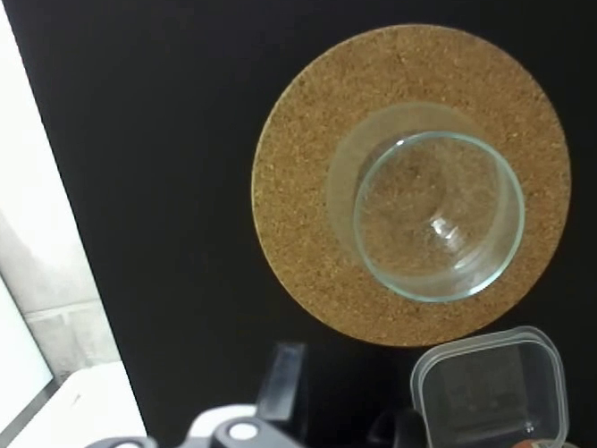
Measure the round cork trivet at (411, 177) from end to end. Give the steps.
Physical size ~ 18.1 cm
Edges: (411, 25), (411, 345)
Apparent size = 345 - 25 = 320 px
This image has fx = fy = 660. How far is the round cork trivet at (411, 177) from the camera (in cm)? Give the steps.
Distance from the camera = focal length * physical size / apparent size = 660 * 18.1 / 320 = 37.3 cm
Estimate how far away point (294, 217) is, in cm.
37.3
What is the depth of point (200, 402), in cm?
41.2
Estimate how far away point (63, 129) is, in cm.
36.0
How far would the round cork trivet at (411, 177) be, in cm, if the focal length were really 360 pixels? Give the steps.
Distance from the camera = focal length * physical size / apparent size = 360 * 18.1 / 320 = 20.4 cm
